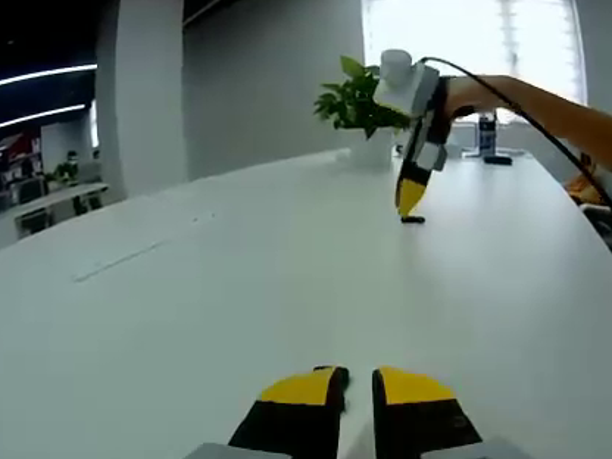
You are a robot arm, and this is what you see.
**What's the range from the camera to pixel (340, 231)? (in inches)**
15.8 inches, roughly.

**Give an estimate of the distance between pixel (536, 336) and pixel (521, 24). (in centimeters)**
It's about 247.4 centimeters.

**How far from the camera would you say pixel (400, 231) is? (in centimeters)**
That's 37.8 centimeters.

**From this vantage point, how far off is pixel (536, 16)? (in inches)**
Its depth is about 54.7 inches.

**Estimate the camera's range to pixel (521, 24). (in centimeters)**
Around 148.4 centimeters.

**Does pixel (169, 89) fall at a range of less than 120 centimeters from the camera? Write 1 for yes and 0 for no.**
0

